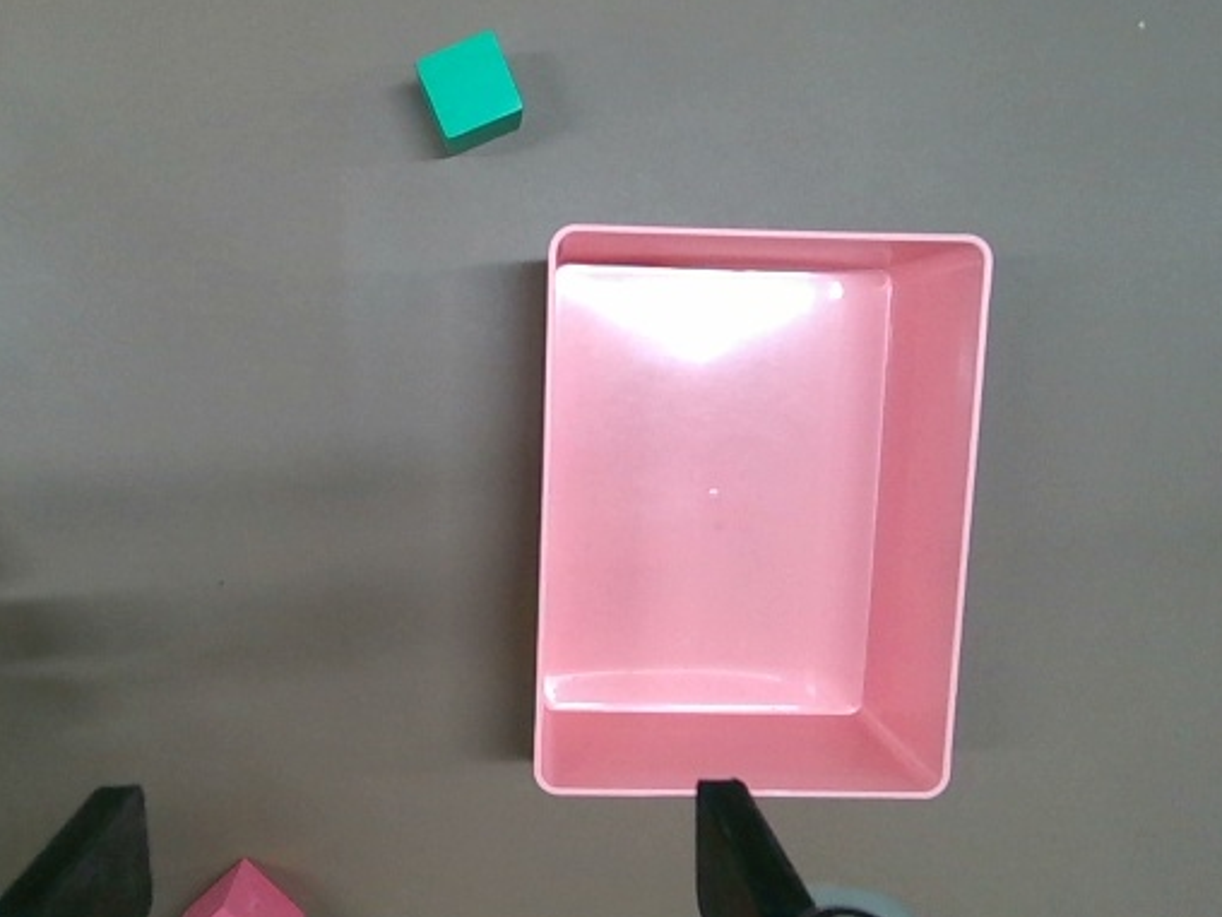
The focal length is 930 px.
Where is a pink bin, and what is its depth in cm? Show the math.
Pixel: (763, 393)
Edge pixels: (544, 508), (968, 521)
Size in the image = sqrt((968 - 544)**2 + (521 - 508)**2) = 424 px
True size ~ 25.5 cm
Distance = focal length * true size / size in the image = 930 * 25.5 / 424 = 55.9 cm
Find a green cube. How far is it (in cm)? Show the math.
Pixel: (465, 78)
Edge pixels: (452, 45), (489, 137)
Size in the image = sqrt((489 - 452)**2 + (137 - 45)**2) = 99 px
True size ~ 5.6 cm
Distance = focal length * true size / size in the image = 930 * 5.6 / 99 = 52.6 cm
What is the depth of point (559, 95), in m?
0.588
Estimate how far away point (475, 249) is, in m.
0.600
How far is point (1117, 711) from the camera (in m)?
0.637
